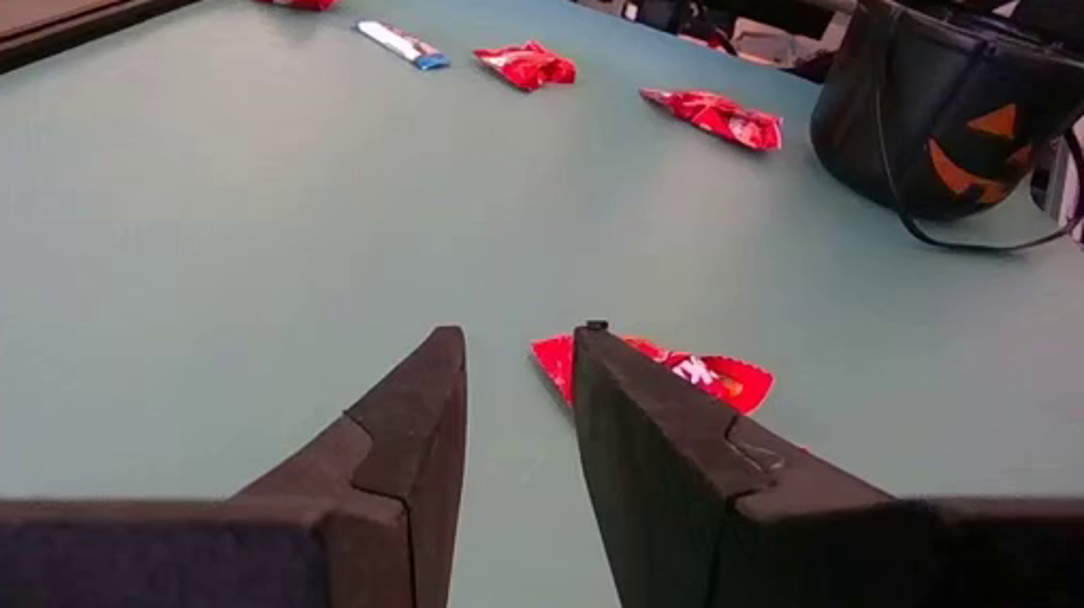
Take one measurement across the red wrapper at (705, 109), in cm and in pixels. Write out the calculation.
Physical size: about 11.1 cm
Endpoints: (655, 90), (782, 140)
Apparent size = sqrt((782 - 655)^2 + (140 - 90)^2) = 136 px
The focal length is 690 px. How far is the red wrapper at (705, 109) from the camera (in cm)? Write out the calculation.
Depth = focal length * physical size / apparent size = 690 * 11.1 / 136 = 56.3 cm
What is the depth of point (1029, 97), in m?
0.427
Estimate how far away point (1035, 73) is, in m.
0.418
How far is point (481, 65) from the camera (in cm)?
58.2
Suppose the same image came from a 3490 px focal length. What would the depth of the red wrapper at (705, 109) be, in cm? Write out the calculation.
Depth = focal length * physical size / apparent size = 3490 * 11.1 / 136 = 284.8 cm
